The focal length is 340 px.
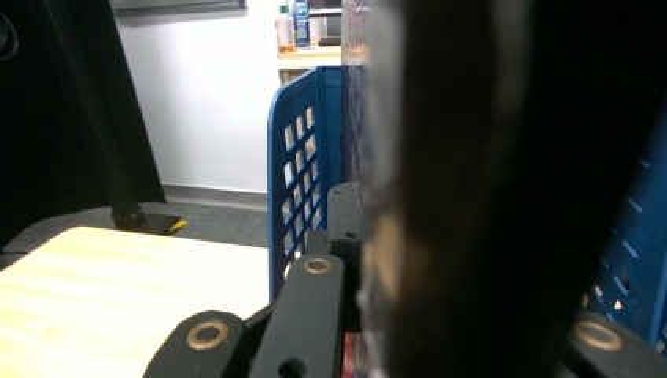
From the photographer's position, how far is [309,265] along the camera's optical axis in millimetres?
76

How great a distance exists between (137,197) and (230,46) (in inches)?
31.56

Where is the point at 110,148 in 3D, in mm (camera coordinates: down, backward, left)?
(-165, -1407, 919)

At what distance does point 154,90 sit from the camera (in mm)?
1534

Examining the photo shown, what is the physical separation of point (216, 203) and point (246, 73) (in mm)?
706

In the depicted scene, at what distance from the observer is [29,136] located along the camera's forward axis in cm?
131.6

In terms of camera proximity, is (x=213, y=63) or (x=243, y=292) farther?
(x=213, y=63)

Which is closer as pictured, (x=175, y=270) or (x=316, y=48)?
(x=175, y=270)

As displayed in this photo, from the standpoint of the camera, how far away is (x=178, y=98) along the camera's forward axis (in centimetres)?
153.4

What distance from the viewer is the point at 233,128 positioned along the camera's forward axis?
5.109ft

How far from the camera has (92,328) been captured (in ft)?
1.262

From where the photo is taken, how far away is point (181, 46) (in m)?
1.425

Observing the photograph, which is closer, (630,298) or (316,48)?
(630,298)

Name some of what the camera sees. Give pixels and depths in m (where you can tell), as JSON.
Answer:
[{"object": "blue rack wall", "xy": [294, 181]}, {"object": "held book", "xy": [472, 189]}, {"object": "table", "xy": [118, 284], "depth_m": 0.445}]

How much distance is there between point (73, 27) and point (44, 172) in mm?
593

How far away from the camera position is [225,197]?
1748 millimetres

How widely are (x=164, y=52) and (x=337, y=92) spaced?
59.36 inches

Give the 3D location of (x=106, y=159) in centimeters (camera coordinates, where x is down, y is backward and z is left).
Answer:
(-11.9, -139.2, 92.9)
